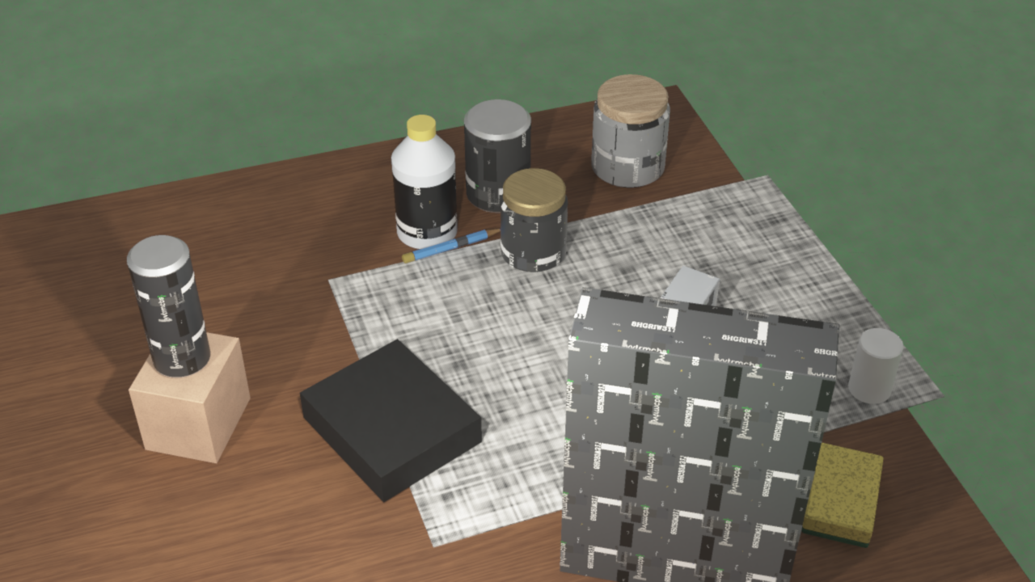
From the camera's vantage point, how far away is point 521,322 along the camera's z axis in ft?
4.75

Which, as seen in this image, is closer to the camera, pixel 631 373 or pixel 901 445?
pixel 631 373

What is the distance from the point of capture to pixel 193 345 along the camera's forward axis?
1.25 meters

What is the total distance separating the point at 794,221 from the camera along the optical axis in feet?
5.14

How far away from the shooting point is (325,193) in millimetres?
1606

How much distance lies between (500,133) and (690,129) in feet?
0.98

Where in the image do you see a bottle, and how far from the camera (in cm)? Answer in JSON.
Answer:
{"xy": [424, 186], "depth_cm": 147.4}

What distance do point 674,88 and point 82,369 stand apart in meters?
0.81

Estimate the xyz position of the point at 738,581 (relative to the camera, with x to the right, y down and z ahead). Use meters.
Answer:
(0.188, 0.247, 1.179)

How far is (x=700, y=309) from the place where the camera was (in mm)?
1047

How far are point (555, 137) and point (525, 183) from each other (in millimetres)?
235

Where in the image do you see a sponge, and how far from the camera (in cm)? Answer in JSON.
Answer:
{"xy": [843, 495], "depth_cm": 125.3}

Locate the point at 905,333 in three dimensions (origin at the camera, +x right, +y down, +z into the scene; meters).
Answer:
(0.738, 0.081, 2.645)

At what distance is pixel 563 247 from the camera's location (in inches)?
59.11

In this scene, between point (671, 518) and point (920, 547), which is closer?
point (671, 518)

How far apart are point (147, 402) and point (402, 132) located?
1.89 meters

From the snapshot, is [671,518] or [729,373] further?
[671,518]

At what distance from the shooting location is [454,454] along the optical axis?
1309 millimetres

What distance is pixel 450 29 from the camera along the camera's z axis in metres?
3.41
